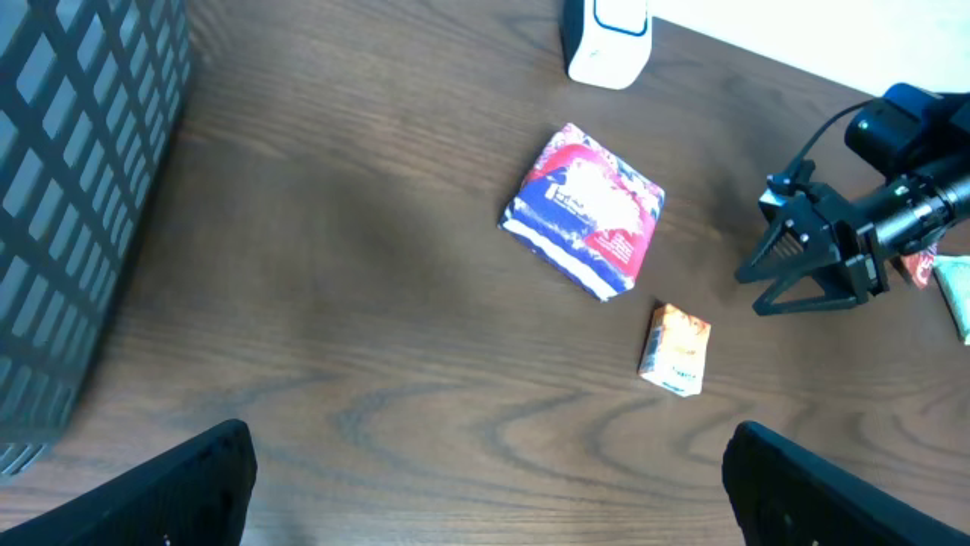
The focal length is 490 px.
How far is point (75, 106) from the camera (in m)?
0.229
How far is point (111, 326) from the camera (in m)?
0.336
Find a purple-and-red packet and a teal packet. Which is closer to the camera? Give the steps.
Purple-and-red packet: pixel (584, 207), depth ≈ 46.4 cm
Teal packet: pixel (948, 278), depth ≈ 71.9 cm
Comparison: 46.4 < 71.9
Closer: purple-and-red packet
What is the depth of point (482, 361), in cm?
42.5
